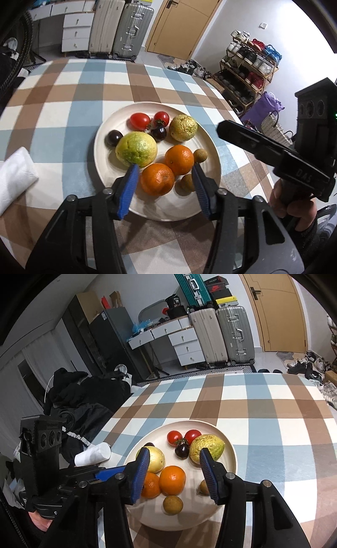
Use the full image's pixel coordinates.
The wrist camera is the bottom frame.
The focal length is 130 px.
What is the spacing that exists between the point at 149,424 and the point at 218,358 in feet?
4.981

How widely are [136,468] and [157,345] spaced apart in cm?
237.4

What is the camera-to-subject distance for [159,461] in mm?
204

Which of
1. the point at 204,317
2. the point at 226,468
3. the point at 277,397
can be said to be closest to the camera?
the point at 226,468

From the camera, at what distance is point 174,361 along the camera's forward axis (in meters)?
2.141

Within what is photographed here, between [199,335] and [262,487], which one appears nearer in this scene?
[262,487]

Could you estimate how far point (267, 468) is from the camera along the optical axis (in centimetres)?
15.1

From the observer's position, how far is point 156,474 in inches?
8.44

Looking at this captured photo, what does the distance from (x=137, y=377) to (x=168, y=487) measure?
7.079ft

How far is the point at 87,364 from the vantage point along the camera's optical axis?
7.400ft

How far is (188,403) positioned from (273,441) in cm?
23.9

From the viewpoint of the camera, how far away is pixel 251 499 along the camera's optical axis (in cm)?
6.3

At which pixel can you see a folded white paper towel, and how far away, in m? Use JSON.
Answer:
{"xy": [92, 455], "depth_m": 0.286}

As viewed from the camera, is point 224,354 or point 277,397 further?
point 224,354

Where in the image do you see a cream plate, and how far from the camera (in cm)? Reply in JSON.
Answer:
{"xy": [189, 516], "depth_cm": 14.1}

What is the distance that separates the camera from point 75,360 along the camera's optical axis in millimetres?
2227

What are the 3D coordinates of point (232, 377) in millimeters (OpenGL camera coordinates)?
(185, 134, -368)

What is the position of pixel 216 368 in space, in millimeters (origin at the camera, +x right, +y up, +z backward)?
(562, 688, -1566)

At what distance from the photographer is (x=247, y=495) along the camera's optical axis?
63 millimetres
